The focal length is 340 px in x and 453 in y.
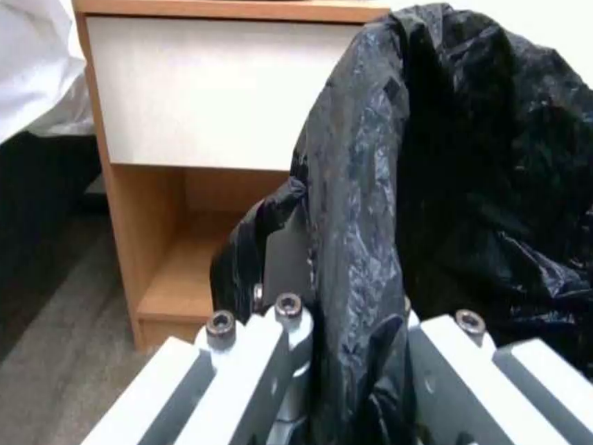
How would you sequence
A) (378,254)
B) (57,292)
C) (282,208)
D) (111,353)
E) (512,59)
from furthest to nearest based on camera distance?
(57,292), (111,353), (512,59), (282,208), (378,254)

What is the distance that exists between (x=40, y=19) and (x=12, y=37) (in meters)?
0.03

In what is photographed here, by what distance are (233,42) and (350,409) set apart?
1.300 feet

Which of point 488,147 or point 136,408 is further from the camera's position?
point 488,147

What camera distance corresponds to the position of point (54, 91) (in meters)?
0.35

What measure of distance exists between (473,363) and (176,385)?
0.217ft

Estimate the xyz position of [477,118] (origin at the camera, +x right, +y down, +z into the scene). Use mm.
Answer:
(91, -39, 171)

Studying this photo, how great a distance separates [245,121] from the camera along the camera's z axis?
0.45 meters

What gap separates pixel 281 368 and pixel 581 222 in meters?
0.19

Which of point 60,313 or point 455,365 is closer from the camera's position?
point 455,365

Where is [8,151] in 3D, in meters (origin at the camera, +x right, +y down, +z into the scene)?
(-0.373, -0.069, 0.425)

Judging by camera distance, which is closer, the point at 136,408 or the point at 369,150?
the point at 136,408

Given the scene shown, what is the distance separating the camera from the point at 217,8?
1.303 feet

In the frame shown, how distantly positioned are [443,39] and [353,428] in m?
0.13

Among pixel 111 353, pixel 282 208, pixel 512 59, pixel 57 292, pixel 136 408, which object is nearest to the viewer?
pixel 136 408

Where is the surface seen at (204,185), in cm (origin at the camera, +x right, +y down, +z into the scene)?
(-22.7, -6.9, 82.5)

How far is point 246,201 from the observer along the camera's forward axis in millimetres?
843

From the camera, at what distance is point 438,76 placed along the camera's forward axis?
15.3 centimetres

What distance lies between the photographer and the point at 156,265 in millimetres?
655

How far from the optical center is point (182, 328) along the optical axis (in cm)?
60.4

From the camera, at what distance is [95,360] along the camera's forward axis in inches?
23.23

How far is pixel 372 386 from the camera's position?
0.281 feet

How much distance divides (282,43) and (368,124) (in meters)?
0.34
